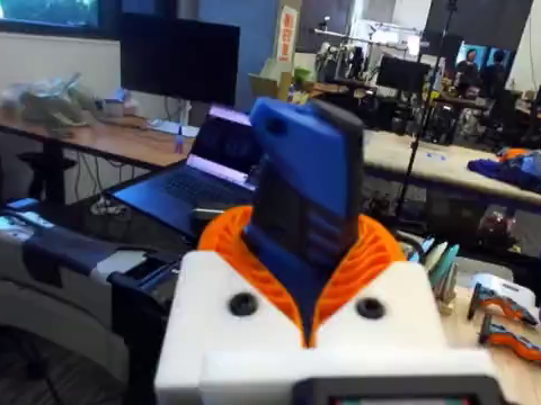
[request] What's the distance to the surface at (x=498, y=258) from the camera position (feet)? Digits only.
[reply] 6.3
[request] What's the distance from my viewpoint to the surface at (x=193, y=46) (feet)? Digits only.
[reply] 6.3
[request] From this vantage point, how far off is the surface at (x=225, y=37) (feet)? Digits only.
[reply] 6.0
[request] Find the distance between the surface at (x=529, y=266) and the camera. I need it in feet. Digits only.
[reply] 6.2
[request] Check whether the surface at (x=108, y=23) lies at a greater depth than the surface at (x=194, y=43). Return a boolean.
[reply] True
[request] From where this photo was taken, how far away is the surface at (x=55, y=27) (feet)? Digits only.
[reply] 8.2
